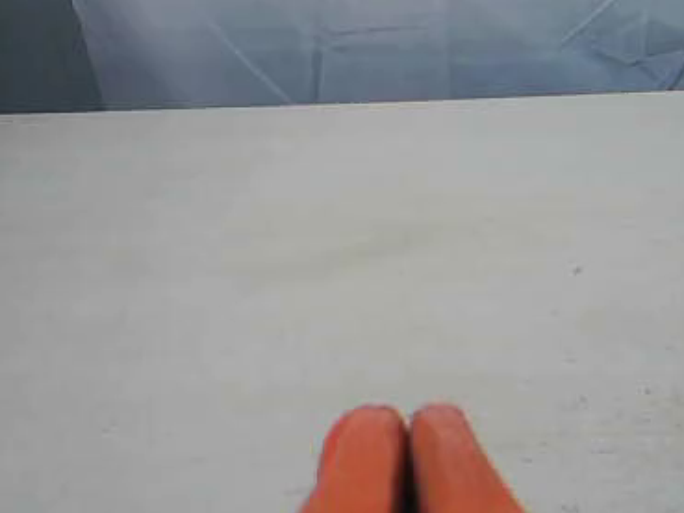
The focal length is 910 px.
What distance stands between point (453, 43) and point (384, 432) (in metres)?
0.662

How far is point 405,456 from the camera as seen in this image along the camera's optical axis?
0.330ft

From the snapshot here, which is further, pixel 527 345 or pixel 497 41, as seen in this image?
pixel 497 41

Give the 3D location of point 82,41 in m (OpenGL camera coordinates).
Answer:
(-0.218, 0.182, -0.785)

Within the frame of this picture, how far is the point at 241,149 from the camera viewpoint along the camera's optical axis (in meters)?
0.642

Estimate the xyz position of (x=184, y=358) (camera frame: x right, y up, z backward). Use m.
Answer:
(-0.075, -0.049, -0.446)

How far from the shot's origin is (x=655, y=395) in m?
0.393

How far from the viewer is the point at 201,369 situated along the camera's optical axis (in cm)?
43.8

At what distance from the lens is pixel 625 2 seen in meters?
0.699

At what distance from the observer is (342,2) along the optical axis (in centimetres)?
73.2

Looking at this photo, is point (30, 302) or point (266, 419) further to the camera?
point (30, 302)

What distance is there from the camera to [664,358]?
413mm

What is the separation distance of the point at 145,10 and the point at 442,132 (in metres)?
0.287

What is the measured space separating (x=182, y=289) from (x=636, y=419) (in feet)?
0.803

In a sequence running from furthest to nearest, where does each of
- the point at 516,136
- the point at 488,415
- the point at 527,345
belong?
1. the point at 516,136
2. the point at 527,345
3. the point at 488,415

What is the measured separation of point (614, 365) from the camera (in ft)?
1.353

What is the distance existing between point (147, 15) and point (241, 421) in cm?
46.5

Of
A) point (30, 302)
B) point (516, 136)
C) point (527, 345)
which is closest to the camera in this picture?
point (527, 345)

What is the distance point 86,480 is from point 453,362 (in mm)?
166

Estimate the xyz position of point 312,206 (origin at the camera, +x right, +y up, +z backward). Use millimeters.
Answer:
(-18, 31, -564)

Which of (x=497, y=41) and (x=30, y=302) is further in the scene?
(x=497, y=41)

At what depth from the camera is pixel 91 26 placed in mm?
776

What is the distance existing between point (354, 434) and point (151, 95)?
736 mm
